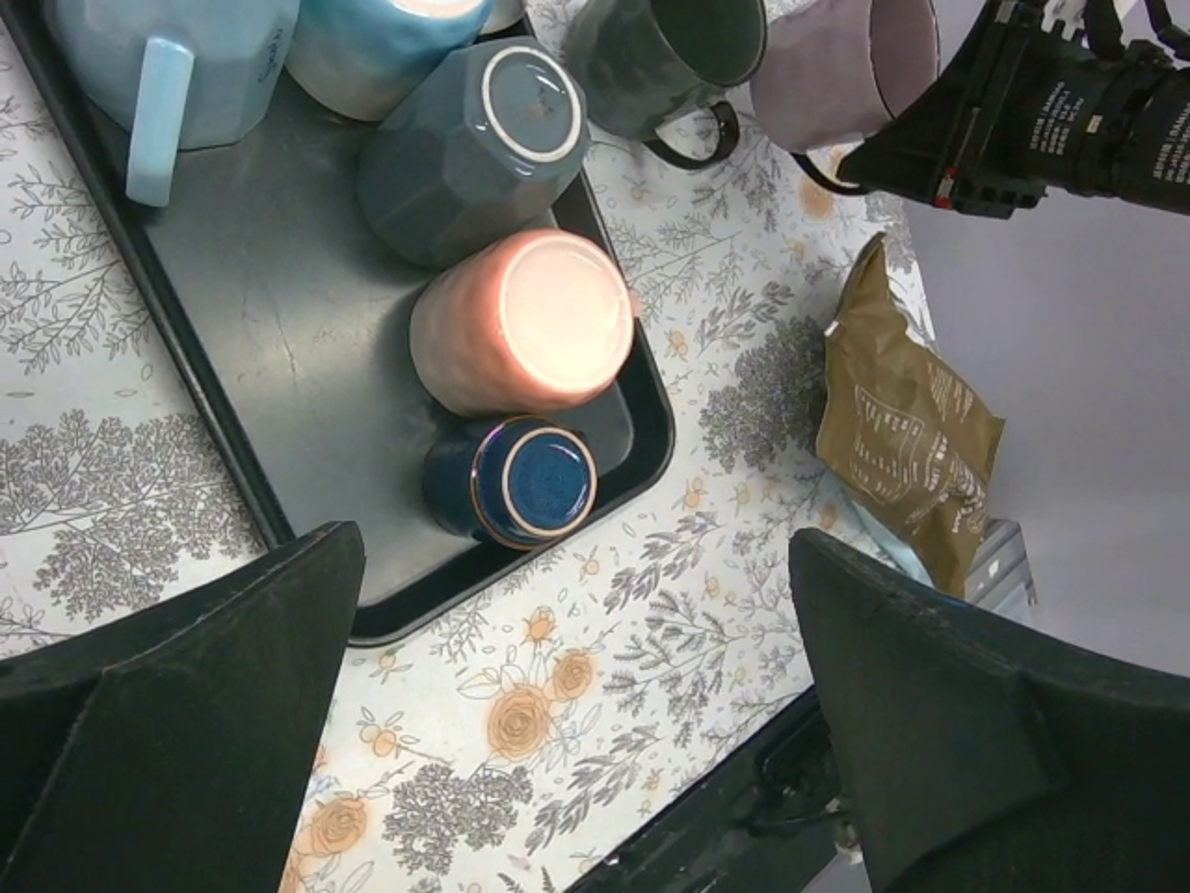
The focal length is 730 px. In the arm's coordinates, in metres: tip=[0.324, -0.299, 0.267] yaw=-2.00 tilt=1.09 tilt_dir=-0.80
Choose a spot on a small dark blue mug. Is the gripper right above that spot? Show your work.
Small dark blue mug: pixel (510, 482)
Going straight down, the gripper lands at: (287, 530)
Error right in the image ≈ 0.075 m
Error up in the image ≈ 0.022 m
Image right, in the arm's axes = (cos(yaw), sin(yaw)) = (cos(-2.00), sin(-2.00)) = (-0.416, -0.909)
Image up, in the arm's axes = (-sin(yaw), cos(yaw)) = (0.909, -0.416)
Move = error right × image right + error up × image up = 0.075 × (-0.416, -0.909) + 0.022 × (0.909, -0.416) = (-0.011, -0.077) m
Target = tip + move = (0.324, -0.299) + (-0.011, -0.077) = (0.313, -0.376) m
Distance to move = √((-0.011)² + (-0.077)²) = 0.078 m
Lined up (within 0.02 m)? 0.078 ≥ 0.02, so no
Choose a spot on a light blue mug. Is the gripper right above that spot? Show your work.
Light blue mug: pixel (183, 73)
Going straight down, the gripper lands at: (287, 530)
Error right in the image ≈ -0.063 m
Error up in the image ≈ 0.164 m
Image right, in the arm's axes = (cos(yaw), sin(yaw)) = (cos(-2.00), sin(-2.00)) = (-0.416, -0.909)
Image up, in the arm's axes = (-sin(yaw), cos(yaw)) = (0.909, -0.416)
Move = error right × image right + error up × image up = -0.063 × (-0.416, -0.909) + 0.164 × (0.909, -0.416) = (0.175, -0.011) m
Target = tip + move = (0.324, -0.299) + (0.175, -0.011) = (0.499, -0.310) m
Distance to move = √(0.175² + (-0.011)²) = 0.175 m
Lined up (within 0.02 m)? 0.175 ≥ 0.02, so no
